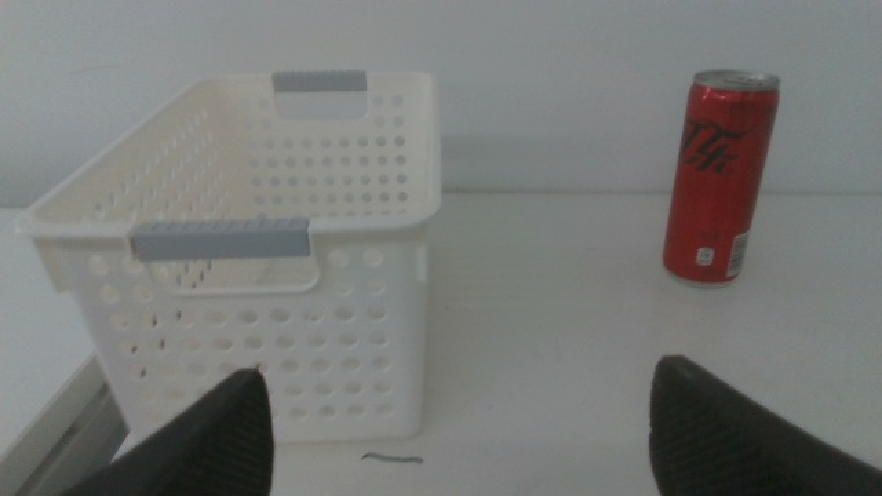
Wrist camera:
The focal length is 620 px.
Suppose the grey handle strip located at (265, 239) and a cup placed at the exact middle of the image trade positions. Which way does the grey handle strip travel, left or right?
right

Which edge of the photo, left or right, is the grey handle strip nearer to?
left

